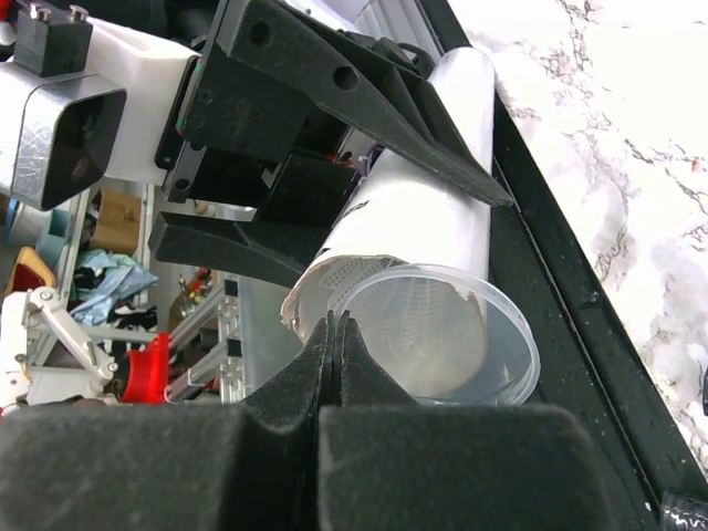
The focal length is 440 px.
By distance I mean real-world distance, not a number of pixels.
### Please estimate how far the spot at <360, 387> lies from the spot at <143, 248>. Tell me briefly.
Around 227.1 cm.

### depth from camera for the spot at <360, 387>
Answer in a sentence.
Its depth is about 8.5 cm.

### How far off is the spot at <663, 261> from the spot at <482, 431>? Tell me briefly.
Just about 33.8 cm.

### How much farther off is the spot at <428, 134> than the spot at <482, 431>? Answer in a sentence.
The gap is 14.3 cm.

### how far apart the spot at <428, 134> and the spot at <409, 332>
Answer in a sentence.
That's roughly 8.0 cm.

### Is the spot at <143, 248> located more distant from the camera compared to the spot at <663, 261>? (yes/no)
Yes.

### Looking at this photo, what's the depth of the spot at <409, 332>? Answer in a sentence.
That's 15.6 cm.

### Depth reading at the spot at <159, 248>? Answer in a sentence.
It's 18.3 cm away.

